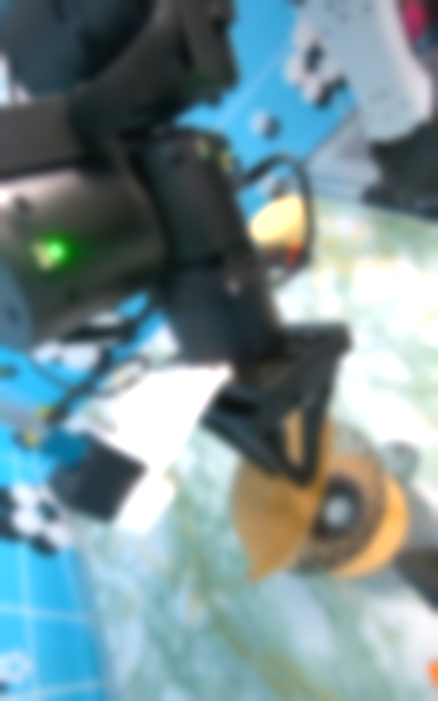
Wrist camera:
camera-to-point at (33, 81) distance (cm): 15.9
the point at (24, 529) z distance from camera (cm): 55.9
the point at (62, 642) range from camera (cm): 44.8
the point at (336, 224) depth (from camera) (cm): 63.9
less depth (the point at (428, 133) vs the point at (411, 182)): point at (411, 182)
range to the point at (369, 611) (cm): 32.2
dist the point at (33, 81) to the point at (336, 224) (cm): 55.6
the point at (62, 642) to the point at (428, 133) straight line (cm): 77.1
